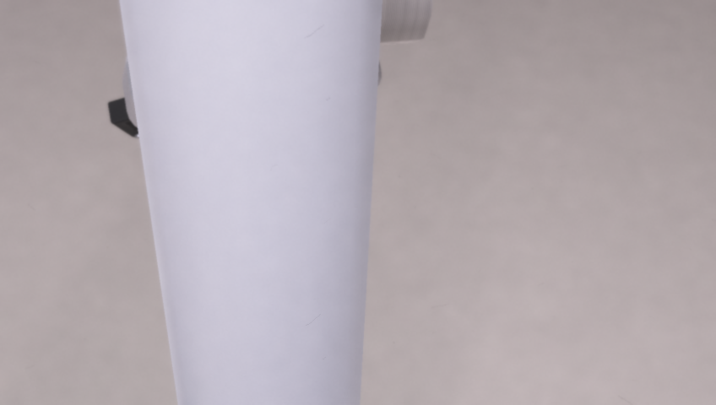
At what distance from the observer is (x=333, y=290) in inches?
10.21

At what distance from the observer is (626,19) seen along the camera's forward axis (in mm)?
1574

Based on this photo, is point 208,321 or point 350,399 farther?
point 350,399

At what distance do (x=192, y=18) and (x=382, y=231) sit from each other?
0.798m

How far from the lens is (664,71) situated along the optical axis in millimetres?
1374

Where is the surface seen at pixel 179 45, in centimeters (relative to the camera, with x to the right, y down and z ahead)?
(-3.7, -3.2, 20.3)

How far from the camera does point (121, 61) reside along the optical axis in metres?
1.428

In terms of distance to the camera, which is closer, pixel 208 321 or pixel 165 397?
pixel 208 321

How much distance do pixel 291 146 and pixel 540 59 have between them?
1247 millimetres

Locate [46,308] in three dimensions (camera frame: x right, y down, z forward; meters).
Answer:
(-0.277, 0.094, 0.876)

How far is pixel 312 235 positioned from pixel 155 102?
50mm

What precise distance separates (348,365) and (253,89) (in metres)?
0.110

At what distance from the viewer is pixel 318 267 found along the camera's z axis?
0.249m

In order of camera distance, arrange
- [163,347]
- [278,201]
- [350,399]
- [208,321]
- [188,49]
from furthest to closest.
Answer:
[163,347] → [350,399] → [208,321] → [278,201] → [188,49]

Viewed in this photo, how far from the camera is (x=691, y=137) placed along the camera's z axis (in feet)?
3.878

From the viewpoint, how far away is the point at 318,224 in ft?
0.783

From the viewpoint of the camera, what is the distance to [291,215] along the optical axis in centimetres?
23.3

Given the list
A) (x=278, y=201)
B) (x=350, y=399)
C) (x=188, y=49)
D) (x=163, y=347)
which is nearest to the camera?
(x=188, y=49)

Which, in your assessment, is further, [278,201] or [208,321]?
[208,321]

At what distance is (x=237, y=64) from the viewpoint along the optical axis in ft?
0.665

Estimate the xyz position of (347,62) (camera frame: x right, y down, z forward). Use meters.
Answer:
(-0.002, -0.030, 0.214)

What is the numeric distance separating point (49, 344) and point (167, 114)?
66.3cm
